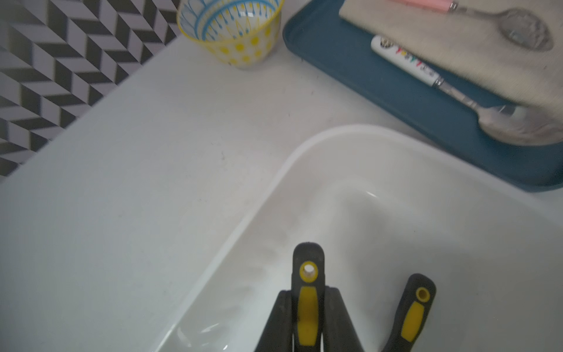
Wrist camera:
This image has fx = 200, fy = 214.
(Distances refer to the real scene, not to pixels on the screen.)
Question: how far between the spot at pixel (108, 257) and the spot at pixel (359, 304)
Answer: 0.236 meters.

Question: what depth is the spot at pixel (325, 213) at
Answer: 0.163 meters.

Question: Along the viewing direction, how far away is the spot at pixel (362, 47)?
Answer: 0.213 meters.

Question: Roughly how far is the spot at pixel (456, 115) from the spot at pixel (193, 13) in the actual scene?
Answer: 0.318 meters.

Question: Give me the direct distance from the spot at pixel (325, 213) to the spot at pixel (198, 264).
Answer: 0.119 meters.

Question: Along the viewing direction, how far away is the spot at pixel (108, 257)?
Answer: 0.194 meters.

